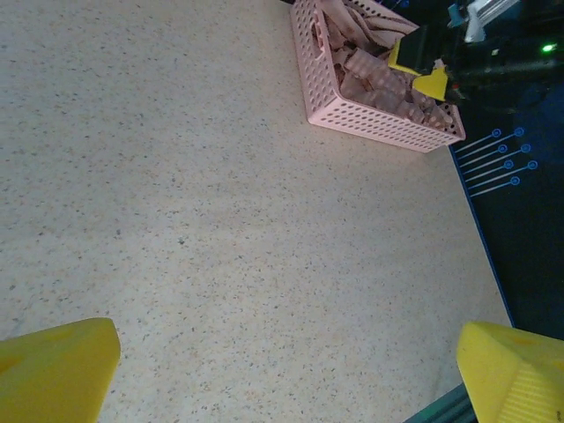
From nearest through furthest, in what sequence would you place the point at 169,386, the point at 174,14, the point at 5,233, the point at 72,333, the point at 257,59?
the point at 72,333, the point at 5,233, the point at 169,386, the point at 174,14, the point at 257,59

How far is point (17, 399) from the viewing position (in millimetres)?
61

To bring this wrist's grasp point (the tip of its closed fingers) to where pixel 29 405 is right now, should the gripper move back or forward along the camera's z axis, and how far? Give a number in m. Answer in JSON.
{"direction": "back", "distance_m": 0.029}

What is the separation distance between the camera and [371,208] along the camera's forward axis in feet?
1.844

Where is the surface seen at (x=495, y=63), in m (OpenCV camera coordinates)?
(0.267, -0.184, 0.423)

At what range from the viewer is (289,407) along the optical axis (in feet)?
1.246

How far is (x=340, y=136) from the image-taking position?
578mm

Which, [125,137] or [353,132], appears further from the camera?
[353,132]

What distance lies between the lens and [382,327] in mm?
493

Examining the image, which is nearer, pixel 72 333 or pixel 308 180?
pixel 72 333

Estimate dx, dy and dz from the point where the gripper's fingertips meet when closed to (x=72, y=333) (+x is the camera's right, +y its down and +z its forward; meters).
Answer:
(-0.050, -0.006, -0.014)

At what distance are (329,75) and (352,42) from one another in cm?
17.6

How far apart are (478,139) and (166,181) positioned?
2.254 ft

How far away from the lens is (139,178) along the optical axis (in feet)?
1.214

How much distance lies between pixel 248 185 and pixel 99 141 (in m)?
0.178

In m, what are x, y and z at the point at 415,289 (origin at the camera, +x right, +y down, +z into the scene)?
(0.218, 0.128, 0.558)

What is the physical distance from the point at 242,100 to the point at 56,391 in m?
0.458

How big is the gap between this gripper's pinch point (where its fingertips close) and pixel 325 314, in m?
0.371

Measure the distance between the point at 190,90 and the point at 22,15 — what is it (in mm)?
182

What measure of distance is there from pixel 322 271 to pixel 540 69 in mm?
358

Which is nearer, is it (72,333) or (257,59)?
(72,333)

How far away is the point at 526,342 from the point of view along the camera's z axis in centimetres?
7.6

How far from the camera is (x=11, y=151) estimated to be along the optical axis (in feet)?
1.025

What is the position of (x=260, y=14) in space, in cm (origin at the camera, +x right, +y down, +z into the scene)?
(-3.6, -32.6, 56.4)

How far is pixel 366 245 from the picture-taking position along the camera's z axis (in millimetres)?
528

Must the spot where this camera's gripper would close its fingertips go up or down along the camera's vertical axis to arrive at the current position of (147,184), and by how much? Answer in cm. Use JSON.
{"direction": "up", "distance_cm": 6.3}

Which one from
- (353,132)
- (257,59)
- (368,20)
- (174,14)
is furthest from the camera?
(368,20)
